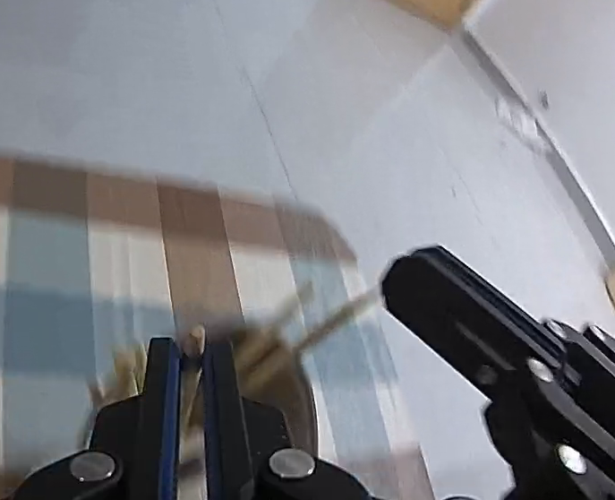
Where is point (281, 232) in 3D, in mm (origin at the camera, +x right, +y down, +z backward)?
(-25, -17, -528)

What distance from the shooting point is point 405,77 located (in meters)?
2.044

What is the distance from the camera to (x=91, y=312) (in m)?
0.361

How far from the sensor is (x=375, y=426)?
46.2cm

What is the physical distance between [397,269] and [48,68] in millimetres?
1031

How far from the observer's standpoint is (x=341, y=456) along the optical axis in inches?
16.64

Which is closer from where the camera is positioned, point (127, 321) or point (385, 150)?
point (127, 321)

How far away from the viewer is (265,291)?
0.473 meters

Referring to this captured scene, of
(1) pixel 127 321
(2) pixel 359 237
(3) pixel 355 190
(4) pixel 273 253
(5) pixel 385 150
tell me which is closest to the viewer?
(1) pixel 127 321

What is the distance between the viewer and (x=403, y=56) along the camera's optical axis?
2.207 meters

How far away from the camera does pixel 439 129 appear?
1923 mm

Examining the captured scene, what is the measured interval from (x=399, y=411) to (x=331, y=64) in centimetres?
142.3

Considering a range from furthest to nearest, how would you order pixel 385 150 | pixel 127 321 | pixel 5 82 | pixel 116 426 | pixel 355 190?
pixel 385 150 > pixel 355 190 > pixel 5 82 > pixel 127 321 > pixel 116 426

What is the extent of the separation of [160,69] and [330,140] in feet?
1.565

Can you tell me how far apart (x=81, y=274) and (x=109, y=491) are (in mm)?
331

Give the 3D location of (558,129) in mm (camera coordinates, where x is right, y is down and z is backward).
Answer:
(1340, -595, -2642)

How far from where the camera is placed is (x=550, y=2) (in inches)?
102.88

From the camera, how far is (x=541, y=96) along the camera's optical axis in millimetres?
2715

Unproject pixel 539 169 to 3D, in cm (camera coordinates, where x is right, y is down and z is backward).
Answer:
(113.3, -36.3, -248.2)

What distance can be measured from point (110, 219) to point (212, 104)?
2.777ft

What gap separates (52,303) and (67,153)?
2.013ft

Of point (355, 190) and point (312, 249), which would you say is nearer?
point (312, 249)

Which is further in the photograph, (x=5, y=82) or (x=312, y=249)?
(x=5, y=82)
